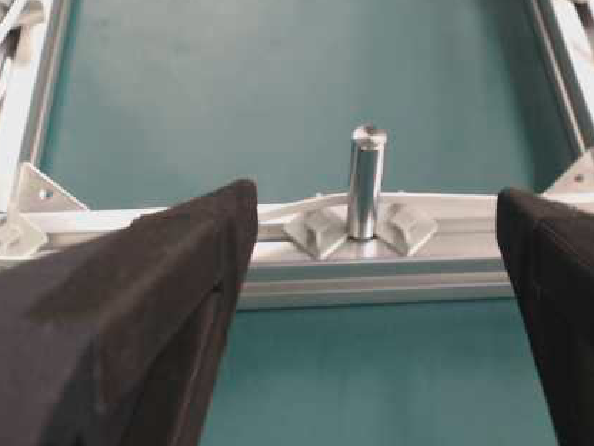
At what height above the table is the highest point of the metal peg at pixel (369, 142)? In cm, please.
Its top is 8.4cm up.
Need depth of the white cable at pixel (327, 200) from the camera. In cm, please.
Roughly 35.8cm.
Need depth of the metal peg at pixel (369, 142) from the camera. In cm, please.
Approximately 31.7cm.
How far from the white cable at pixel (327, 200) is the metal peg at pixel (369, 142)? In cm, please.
Estimated: 4.9cm.
